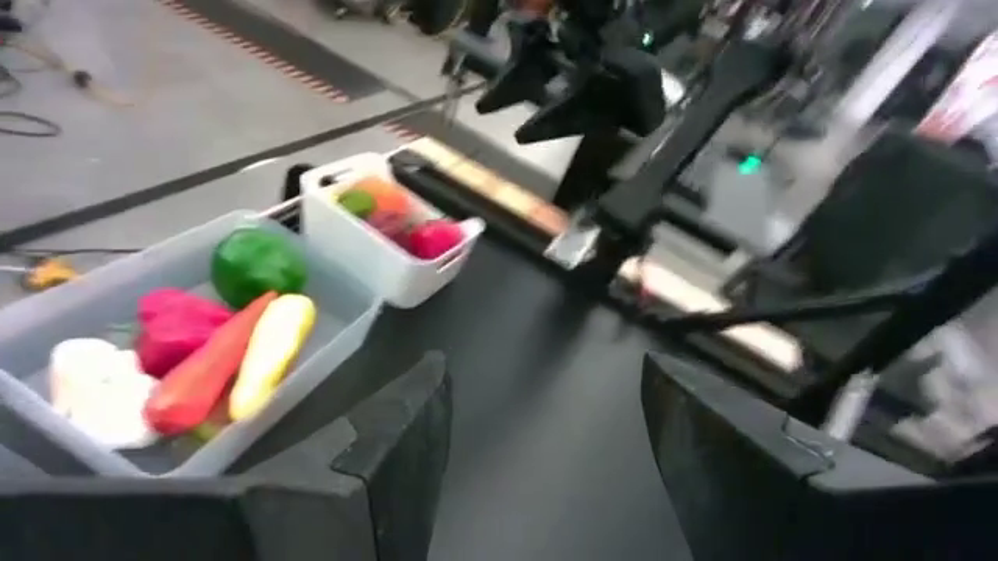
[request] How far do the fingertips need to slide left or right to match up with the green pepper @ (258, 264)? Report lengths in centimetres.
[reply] Left: 24.5 centimetres
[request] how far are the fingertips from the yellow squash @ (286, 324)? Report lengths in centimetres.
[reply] 38.1 centimetres
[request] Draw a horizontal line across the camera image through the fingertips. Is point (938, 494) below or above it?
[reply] Below
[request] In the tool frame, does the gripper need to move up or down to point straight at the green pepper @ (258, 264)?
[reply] Down
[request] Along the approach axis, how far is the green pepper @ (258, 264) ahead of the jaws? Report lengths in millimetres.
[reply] 360 millimetres
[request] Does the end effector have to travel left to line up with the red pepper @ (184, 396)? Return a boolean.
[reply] True
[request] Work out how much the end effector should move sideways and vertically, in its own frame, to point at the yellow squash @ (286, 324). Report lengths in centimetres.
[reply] Left: 19.9 centimetres / down: 12.5 centimetres
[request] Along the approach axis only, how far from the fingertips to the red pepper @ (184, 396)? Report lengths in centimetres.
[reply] 21.8 centimetres
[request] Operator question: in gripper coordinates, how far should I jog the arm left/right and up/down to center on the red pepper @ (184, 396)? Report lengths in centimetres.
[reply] Left: 24.3 centimetres / down: 14.5 centimetres
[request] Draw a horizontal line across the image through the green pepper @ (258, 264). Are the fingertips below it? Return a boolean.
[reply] True
